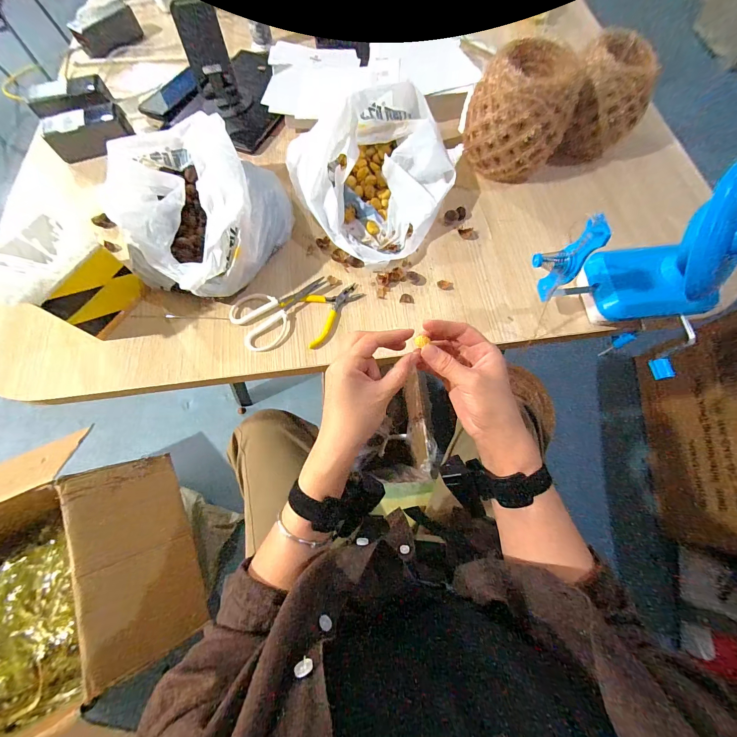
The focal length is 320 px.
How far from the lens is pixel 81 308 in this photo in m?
0.41

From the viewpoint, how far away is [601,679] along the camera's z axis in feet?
0.64

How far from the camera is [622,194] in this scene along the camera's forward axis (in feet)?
1.72

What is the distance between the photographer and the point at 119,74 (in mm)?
680

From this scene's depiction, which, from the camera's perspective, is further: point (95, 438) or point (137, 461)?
point (95, 438)

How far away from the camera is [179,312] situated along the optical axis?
0.47m

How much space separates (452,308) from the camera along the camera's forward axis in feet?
1.53

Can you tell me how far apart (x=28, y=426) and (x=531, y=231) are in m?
1.85

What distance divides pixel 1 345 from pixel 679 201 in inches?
41.80

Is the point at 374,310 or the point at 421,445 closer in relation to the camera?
the point at 374,310

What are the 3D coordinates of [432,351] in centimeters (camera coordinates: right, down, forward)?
(6.7, -1.8, 33.1)

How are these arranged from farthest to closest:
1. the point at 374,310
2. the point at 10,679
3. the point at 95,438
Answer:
the point at 95,438, the point at 10,679, the point at 374,310

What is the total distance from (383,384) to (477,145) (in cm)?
44.6

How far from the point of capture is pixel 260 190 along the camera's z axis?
0.47 metres

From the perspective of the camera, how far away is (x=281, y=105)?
56.8 cm

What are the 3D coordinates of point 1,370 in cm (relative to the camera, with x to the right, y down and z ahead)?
(-51.7, 0.3, 44.9)

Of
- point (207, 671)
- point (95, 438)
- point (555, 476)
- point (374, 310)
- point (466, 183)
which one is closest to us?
point (207, 671)

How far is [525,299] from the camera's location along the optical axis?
0.47 meters

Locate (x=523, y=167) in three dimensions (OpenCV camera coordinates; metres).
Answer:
(0.252, -0.325, 0.517)

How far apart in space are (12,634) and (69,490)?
386 millimetres

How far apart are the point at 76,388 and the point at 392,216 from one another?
51.7 cm

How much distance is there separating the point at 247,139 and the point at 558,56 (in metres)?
0.52

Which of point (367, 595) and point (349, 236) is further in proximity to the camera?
point (349, 236)
